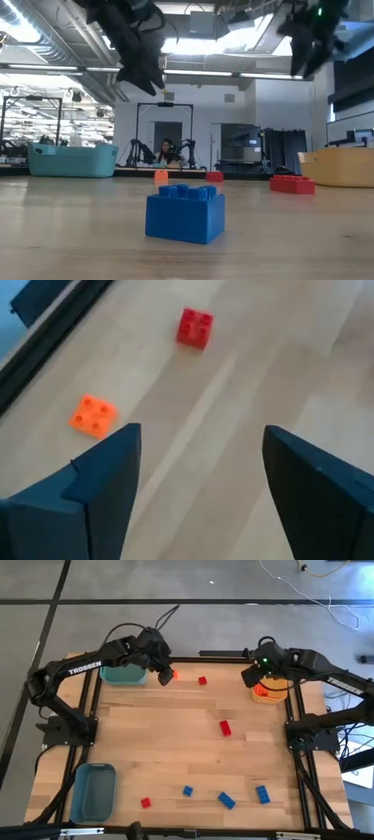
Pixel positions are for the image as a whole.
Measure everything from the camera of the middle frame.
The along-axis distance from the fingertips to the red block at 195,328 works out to 235 mm.
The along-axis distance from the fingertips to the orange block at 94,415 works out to 170 mm.
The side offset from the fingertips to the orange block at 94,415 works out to 83 mm to the left.
